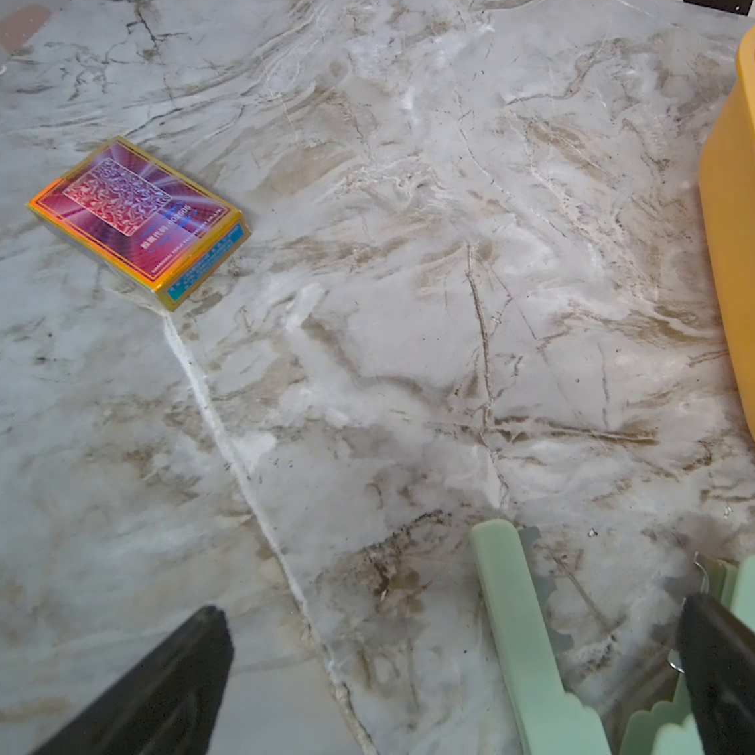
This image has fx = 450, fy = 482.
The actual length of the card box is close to 9 cm.
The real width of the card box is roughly 6 cm.
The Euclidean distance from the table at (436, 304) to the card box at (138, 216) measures 16 cm.
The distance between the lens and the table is 24 cm.
